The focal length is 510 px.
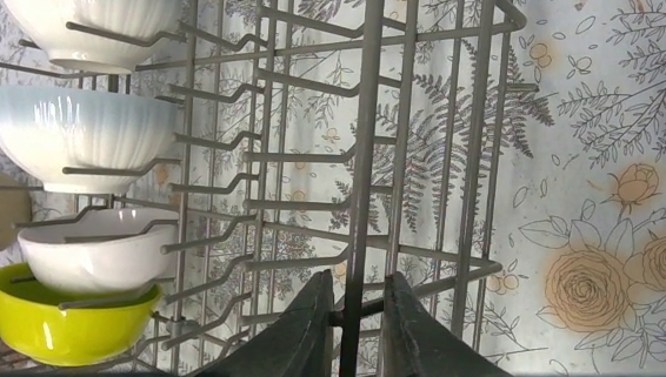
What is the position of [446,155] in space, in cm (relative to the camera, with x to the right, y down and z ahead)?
(6.6, -1.9, 29.3)

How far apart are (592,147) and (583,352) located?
0.103 metres

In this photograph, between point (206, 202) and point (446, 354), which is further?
point (206, 202)

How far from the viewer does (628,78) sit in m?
0.236

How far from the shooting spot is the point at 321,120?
0.353 m

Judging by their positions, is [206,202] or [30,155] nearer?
[30,155]

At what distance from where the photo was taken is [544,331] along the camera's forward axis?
25.6 cm

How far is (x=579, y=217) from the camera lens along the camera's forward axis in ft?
0.811

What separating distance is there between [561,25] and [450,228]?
0.398ft

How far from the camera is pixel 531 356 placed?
260 millimetres

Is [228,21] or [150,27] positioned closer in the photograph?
[150,27]

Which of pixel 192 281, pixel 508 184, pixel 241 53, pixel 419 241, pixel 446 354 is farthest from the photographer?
pixel 192 281

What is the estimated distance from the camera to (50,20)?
31.7cm

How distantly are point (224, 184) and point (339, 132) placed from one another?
0.120m

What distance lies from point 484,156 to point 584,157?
5.2 centimetres

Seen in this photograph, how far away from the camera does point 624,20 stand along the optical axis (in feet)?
0.782

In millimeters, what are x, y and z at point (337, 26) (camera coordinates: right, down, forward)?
(3, -107, 344)

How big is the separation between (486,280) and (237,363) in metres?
0.221

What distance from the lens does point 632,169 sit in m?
0.234

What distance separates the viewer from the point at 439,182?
0.971 ft

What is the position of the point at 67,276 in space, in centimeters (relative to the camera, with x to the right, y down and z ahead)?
(-16.9, 5.7, 32.9)

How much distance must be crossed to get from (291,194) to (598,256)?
206mm

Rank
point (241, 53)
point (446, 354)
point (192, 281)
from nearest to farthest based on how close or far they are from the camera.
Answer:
point (446, 354), point (241, 53), point (192, 281)
